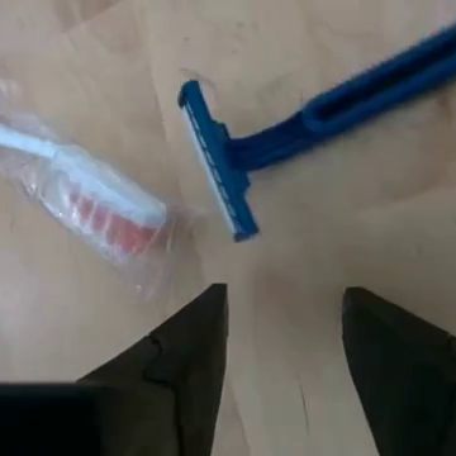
Pretend the robot grabs the red-and-white toothbrush at (27, 145) and brings it to the dark blue razor at (255, 139). Does the gripper carry it left or right in the frame?
Answer:
right
Hey, if I nudge the gripper 10 centimetres forward, are the fingertips going to end up past the red-and-white toothbrush at (27, 145)?
Answer:
yep
